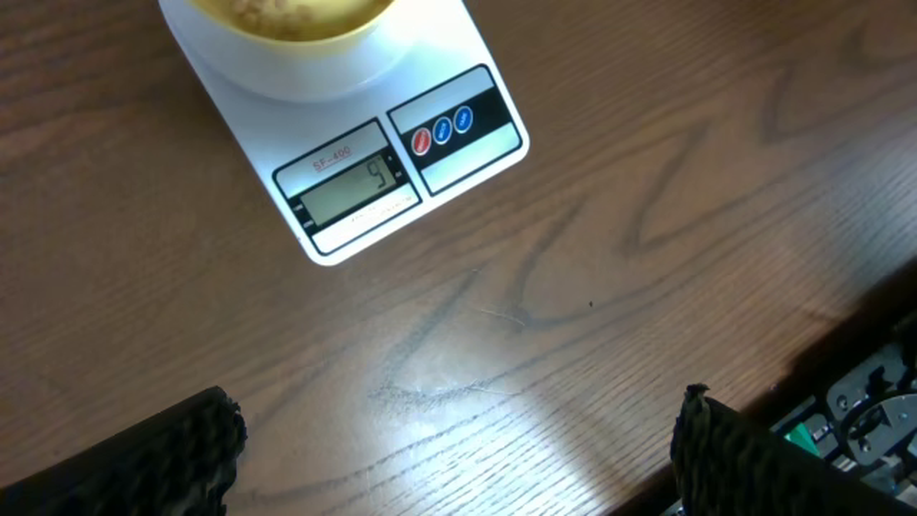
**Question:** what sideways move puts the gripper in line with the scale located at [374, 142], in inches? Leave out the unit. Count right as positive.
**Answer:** -2.0

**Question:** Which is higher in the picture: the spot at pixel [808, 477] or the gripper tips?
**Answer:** The gripper tips

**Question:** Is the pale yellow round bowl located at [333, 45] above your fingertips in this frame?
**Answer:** Yes

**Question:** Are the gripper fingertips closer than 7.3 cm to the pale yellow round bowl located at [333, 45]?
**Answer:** No

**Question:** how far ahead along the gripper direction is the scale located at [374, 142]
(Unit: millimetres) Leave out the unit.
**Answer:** 199

